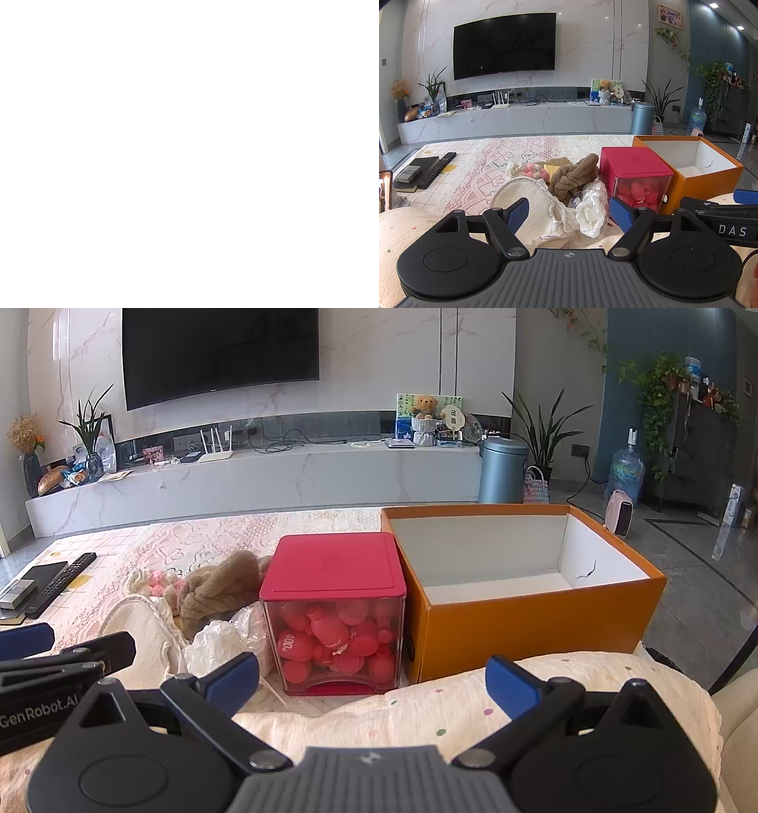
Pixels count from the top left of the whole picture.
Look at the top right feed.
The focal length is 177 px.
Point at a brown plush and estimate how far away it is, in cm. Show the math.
Position in the image: (576, 174)
Endpoints: (566, 165), (584, 185)
Span in the image = √((584 - 566)² + (185 - 165)²) = 27 px
Physical span ≈ 5.0 cm
Distance = focal length · physical span / span in the image = 177 · 5.0 / 27 = 32.8 cm
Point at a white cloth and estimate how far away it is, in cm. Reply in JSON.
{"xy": [535, 204], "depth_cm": 29.3}
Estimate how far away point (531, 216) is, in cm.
28.9
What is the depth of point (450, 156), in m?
0.55
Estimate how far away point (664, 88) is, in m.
2.04
